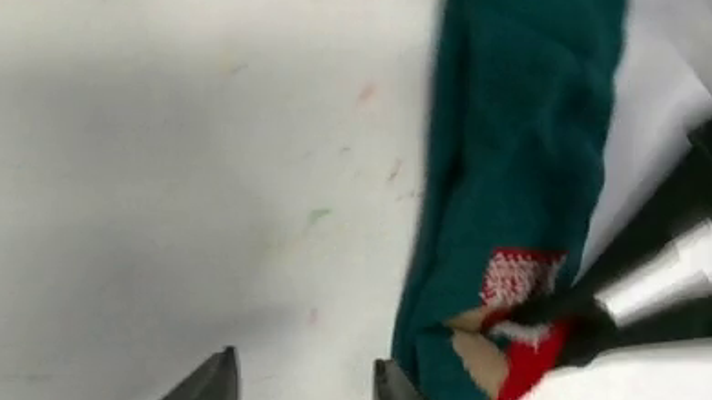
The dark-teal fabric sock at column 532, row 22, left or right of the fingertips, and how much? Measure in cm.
6.9 to the right
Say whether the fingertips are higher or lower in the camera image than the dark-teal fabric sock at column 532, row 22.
lower
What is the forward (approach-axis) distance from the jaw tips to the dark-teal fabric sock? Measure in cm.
13.5
